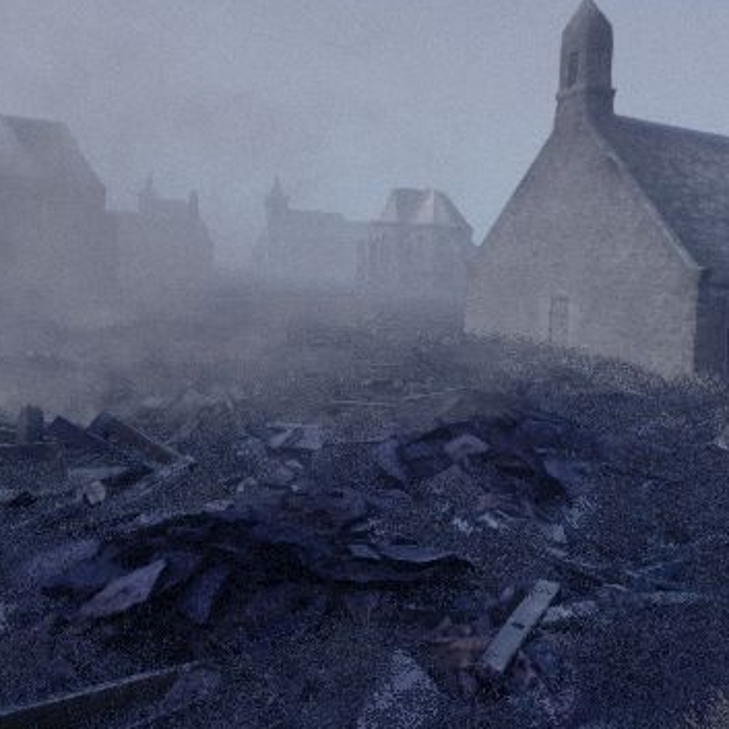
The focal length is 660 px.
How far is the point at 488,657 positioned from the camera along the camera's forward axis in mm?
4983

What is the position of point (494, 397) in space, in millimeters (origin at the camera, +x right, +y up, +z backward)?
(2401, -560, -11911)

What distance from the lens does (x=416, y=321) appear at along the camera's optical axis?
35347mm

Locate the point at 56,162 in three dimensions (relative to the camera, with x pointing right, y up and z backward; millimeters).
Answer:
(-21490, 14721, -49491)

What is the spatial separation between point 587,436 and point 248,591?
645 centimetres

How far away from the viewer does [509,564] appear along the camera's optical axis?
21.4 feet

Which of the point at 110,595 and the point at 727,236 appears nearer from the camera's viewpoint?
the point at 110,595

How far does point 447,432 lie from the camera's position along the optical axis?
9.56 metres

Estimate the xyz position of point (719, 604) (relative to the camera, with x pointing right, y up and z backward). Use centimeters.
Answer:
(296, -198, -539)

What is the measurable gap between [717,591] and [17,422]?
8.92 metres

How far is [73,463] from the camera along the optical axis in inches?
367

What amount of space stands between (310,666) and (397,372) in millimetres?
11780

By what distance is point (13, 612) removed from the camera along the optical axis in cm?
558

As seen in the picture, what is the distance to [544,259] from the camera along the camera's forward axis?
24.5 metres

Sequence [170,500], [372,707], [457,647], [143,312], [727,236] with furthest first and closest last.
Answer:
[143,312], [727,236], [170,500], [457,647], [372,707]

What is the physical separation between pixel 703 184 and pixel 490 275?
960 cm

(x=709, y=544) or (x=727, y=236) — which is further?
(x=727, y=236)

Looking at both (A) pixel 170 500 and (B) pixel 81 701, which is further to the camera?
(A) pixel 170 500

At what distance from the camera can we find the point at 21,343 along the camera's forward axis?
2128 cm

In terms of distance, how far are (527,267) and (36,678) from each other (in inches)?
915

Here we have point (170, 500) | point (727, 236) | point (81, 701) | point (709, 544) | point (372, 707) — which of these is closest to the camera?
point (81, 701)

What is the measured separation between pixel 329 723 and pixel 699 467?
21.8 ft

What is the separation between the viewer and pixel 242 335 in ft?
82.6
